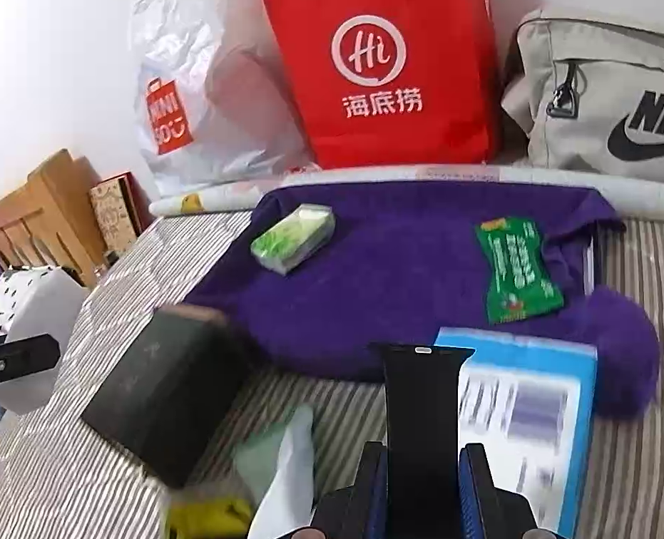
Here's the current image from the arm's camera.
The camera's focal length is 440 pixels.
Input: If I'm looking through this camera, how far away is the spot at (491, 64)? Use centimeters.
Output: About 43.3 centimeters
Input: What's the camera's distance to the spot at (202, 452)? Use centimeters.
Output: About 29.2 centimeters
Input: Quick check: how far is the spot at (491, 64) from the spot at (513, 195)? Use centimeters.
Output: About 17.6 centimeters
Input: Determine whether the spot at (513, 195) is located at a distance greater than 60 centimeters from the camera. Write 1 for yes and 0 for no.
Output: 0
